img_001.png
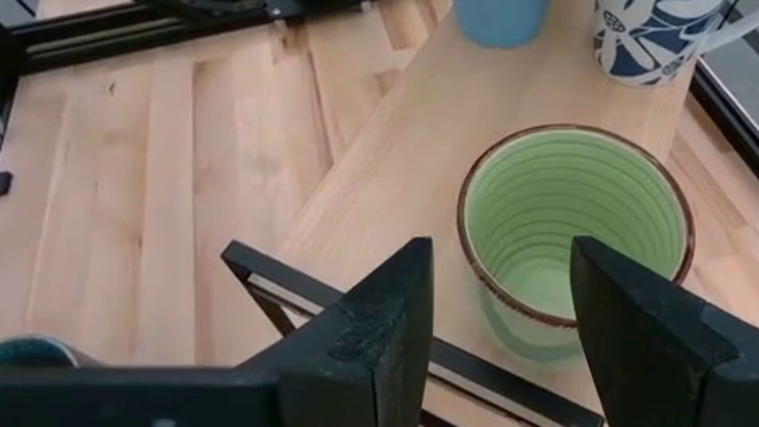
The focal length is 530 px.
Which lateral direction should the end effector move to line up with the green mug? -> Right.
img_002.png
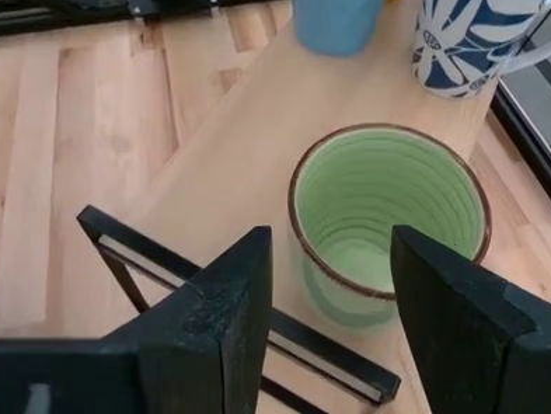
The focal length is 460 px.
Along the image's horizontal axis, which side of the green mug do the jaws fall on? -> Left.
